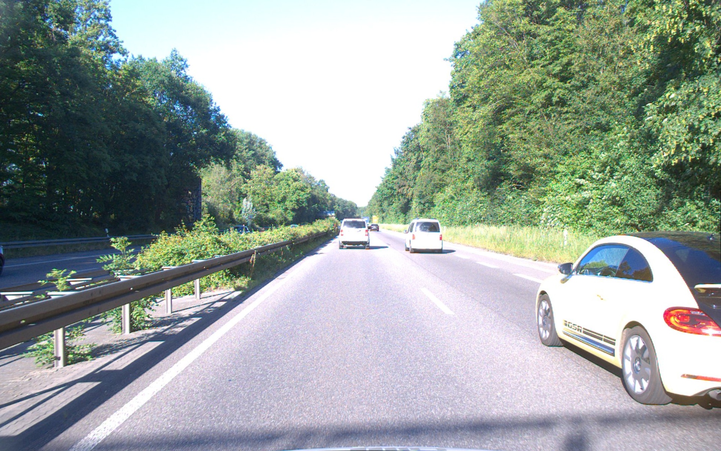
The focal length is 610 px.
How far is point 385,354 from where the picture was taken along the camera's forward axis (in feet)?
23.7

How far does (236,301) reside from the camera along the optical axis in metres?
11.8

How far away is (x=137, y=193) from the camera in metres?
56.0

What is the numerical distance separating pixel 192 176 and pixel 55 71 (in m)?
36.7

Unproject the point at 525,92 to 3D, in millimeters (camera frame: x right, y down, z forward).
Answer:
(10796, -8359, 41057)

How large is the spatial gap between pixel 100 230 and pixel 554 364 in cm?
4726

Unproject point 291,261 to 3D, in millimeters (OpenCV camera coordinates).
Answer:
(-2810, 1416, 22686)

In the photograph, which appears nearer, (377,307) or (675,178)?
(377,307)

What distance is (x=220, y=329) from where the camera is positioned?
28.3 feet

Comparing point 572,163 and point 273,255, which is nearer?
point 273,255

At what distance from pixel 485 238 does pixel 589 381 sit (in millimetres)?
34932

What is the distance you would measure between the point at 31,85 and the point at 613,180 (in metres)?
35.4

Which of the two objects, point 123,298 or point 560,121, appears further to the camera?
point 560,121

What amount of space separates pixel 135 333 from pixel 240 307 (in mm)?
2538

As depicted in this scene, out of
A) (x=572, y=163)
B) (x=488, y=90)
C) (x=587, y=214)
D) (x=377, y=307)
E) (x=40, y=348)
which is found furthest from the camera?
(x=488, y=90)

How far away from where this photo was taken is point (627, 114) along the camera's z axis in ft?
96.6

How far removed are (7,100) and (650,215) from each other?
3272 centimetres

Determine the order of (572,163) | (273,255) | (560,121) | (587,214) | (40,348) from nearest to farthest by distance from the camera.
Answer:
1. (40,348)
2. (273,255)
3. (587,214)
4. (572,163)
5. (560,121)

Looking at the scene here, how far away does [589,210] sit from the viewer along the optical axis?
2954 cm

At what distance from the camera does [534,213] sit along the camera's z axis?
123ft

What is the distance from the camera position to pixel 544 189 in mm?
36273

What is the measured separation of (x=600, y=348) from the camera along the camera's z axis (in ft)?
21.1

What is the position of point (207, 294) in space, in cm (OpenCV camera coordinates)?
(-361, 156, 1375)
